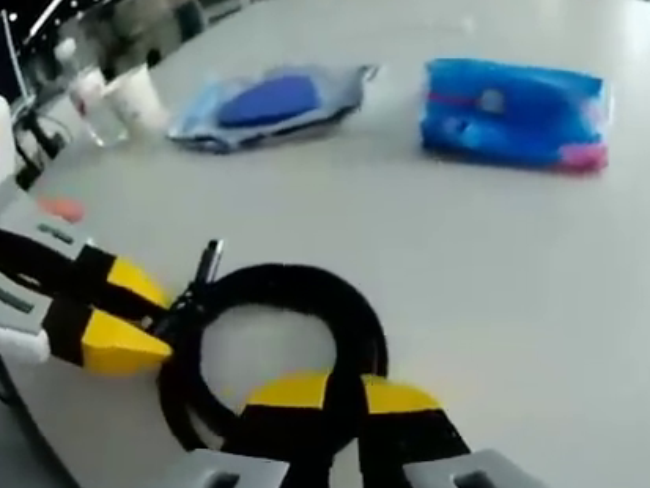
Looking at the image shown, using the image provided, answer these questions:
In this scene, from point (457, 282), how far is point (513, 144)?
10.4cm

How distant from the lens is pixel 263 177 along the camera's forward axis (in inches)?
9.39

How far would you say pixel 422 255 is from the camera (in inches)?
6.37

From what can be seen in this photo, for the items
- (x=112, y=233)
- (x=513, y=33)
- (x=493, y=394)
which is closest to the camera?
(x=493, y=394)

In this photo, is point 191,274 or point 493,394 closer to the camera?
point 493,394

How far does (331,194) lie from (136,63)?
17.376 ft

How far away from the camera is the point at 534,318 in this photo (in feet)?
0.407

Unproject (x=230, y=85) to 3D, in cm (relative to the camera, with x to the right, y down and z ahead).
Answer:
(-11.0, -18.0, 34.3)

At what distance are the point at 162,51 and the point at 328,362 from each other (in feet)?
16.488

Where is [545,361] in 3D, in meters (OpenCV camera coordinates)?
(0.091, 0.050, 0.111)

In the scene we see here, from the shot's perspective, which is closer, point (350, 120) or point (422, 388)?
point (422, 388)

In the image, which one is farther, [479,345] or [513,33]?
[513,33]

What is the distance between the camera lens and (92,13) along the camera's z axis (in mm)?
3086

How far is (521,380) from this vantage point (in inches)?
4.35

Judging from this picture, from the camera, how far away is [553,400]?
0.100 meters

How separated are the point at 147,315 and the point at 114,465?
93 millimetres

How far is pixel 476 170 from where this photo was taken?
0.187 m

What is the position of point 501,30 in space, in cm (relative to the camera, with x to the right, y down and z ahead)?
(22.7, -27.6, 32.4)

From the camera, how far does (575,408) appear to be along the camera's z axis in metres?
0.094

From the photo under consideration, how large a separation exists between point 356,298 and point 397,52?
1.009ft

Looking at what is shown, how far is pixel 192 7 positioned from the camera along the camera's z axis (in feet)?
7.512

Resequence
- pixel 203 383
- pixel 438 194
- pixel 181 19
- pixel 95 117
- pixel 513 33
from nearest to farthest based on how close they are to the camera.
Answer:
pixel 203 383
pixel 438 194
pixel 513 33
pixel 95 117
pixel 181 19

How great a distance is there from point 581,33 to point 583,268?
0.411 metres
